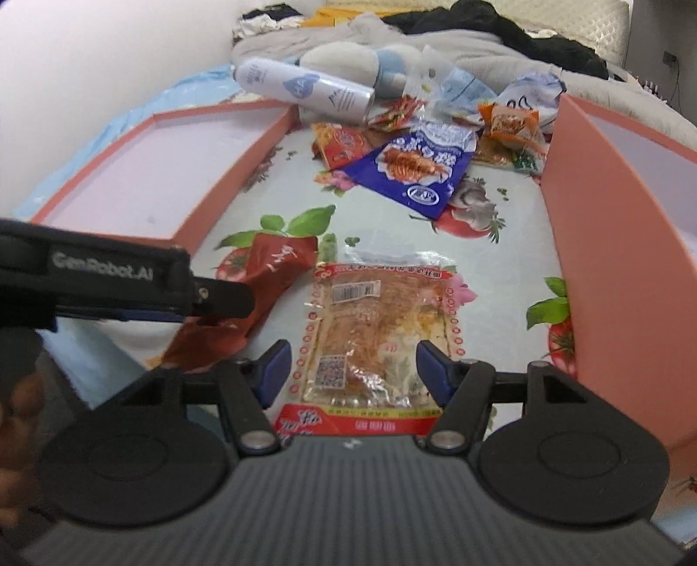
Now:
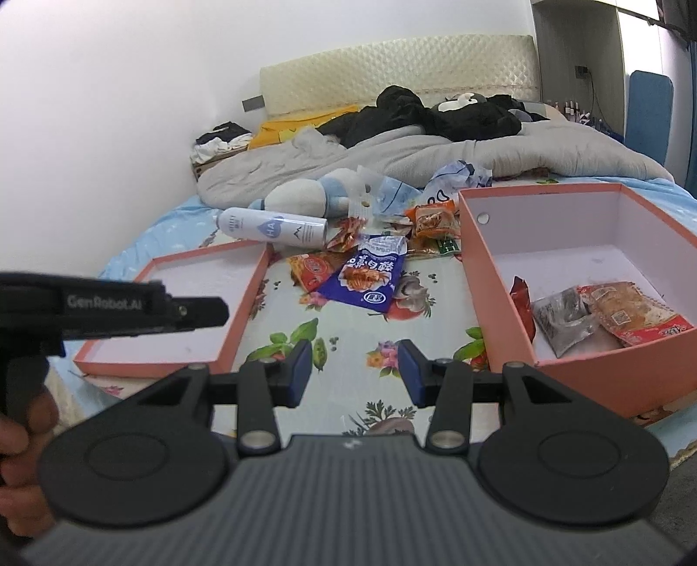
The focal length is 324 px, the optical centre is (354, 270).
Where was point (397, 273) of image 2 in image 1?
[459, 172]
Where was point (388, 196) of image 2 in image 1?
[456, 88]
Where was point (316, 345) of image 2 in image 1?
[324, 243]
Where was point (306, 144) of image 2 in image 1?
[363, 27]
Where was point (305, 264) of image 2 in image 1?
[335, 134]
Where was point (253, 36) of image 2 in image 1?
out of view
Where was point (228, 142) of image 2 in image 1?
[277, 21]
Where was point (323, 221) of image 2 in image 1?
[370, 91]
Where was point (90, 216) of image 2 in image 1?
[109, 78]
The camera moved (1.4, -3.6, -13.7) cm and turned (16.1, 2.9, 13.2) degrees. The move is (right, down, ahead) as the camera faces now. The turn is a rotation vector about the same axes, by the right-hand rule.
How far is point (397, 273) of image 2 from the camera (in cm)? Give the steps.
Same point in image 1: (459, 172)
Lens distortion: too large to triangulate
Depth: about 46.8 cm
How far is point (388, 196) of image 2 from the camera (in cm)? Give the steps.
Same point in image 1: (456, 88)
Lens distortion: too large to triangulate
Depth: about 68.4 cm
